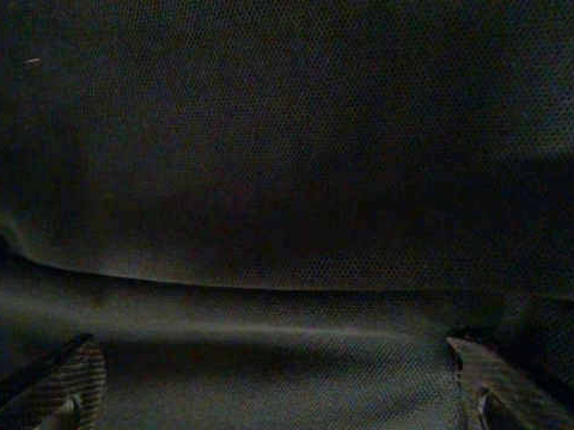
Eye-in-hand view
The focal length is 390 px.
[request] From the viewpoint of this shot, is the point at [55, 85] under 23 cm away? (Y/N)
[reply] Y
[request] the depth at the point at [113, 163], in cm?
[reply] 10.6
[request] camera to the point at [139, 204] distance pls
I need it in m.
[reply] 0.108
